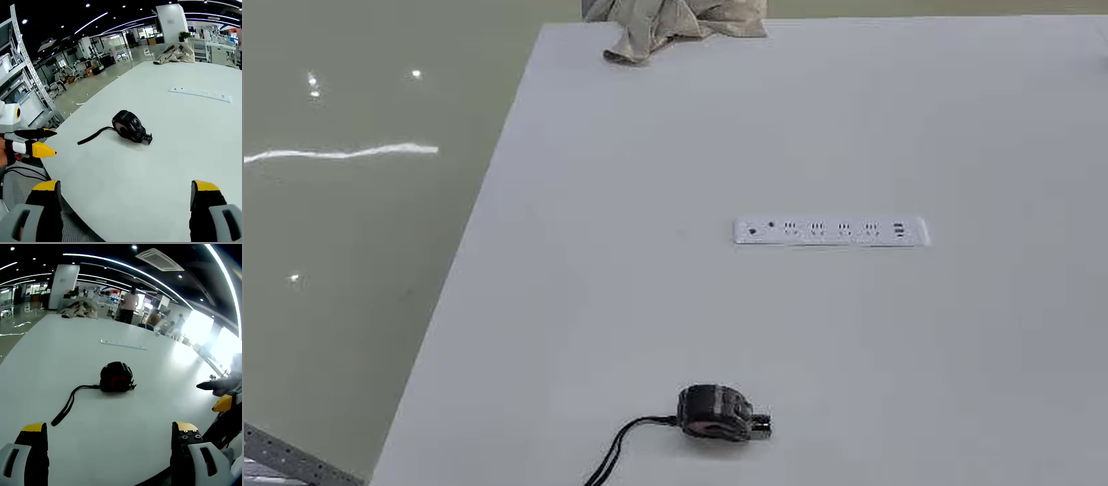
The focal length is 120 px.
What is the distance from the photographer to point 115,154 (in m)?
0.33

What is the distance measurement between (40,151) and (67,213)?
196mm

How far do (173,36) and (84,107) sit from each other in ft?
17.90

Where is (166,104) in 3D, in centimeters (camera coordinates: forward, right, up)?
(42.6, 17.7, 6.4)

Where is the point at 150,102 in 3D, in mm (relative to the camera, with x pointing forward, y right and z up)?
(472, 121, 77)

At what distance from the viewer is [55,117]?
1.02 metres

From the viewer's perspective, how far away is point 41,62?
429.3 cm

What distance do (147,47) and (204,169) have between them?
6.06 metres

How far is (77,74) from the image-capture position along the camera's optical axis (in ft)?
15.57

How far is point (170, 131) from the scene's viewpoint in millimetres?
327

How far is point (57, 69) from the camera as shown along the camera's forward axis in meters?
4.78

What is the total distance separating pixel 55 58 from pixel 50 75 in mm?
954

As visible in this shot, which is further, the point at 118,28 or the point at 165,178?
the point at 118,28

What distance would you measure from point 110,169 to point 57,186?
0.743ft

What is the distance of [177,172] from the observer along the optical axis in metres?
0.23

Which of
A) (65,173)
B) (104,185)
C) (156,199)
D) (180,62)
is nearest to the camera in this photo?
(156,199)

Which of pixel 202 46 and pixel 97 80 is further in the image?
pixel 97 80

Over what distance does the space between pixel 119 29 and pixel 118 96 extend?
6353 mm

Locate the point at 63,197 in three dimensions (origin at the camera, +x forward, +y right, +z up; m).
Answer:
(0.260, -0.174, -0.223)

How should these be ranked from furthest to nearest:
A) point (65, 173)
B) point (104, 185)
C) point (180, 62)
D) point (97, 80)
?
point (97, 80) > point (180, 62) > point (65, 173) > point (104, 185)

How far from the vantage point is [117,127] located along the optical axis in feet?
1.14

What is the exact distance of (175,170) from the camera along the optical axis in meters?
0.23

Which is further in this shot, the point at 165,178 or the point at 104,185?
the point at 104,185
